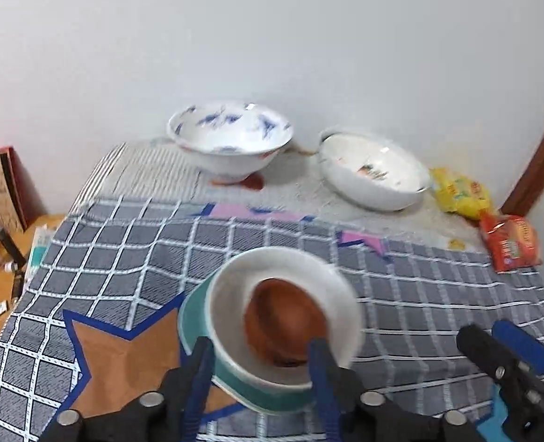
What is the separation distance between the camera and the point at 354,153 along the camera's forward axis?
1.689 feet

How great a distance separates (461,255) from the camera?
0.40m

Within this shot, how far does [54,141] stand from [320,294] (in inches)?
23.30

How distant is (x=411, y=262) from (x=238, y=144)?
0.33m

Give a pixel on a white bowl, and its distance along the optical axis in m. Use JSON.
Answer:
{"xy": [289, 269], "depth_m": 0.246}

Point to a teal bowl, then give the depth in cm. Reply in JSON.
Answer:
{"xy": [196, 321], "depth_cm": 21.7}

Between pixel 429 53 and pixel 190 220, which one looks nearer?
pixel 190 220

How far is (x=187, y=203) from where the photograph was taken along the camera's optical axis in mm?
375

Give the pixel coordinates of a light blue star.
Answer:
(495, 423)

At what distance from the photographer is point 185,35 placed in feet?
1.27

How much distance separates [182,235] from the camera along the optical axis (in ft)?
1.03

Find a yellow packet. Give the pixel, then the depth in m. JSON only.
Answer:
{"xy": [459, 192], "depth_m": 0.468}

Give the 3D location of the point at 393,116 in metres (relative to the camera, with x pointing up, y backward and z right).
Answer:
(0.213, -0.502, 0.233)

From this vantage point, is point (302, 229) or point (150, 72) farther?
point (150, 72)

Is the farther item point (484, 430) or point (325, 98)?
point (325, 98)

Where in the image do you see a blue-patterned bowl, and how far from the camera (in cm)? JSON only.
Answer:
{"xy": [228, 134], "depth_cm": 47.6}

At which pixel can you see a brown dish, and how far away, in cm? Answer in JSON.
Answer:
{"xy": [282, 321], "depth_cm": 22.7}

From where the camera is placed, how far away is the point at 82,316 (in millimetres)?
213

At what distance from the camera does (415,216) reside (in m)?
0.46

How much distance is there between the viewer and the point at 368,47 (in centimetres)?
41.5

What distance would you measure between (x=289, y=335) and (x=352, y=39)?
46.4 centimetres

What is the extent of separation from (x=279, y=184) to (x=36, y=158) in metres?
0.54

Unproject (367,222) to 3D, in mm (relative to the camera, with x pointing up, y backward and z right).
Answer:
(1, -403, 138)
